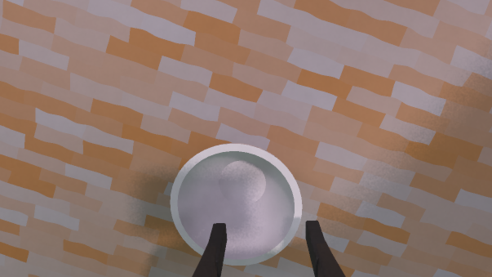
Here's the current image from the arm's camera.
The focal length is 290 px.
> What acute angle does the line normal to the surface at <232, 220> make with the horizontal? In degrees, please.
30
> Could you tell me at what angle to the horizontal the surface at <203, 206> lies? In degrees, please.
63
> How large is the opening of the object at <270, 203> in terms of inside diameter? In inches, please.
3
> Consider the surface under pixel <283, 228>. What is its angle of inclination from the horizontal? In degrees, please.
75
